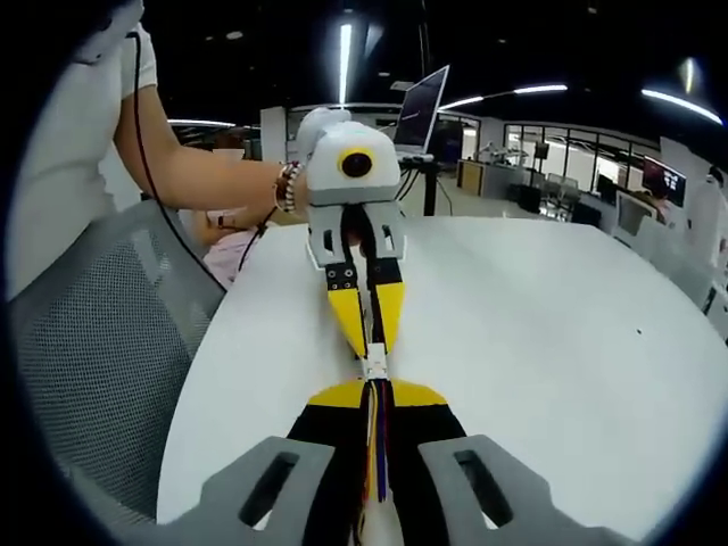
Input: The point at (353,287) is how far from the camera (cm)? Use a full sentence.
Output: From the lens, the point at (353,287) is about 16.7 centimetres away.
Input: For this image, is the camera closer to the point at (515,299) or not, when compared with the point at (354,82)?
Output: yes
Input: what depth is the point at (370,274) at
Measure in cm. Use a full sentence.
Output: The z-distance from the camera to the point at (370,274) is 18.2 centimetres.
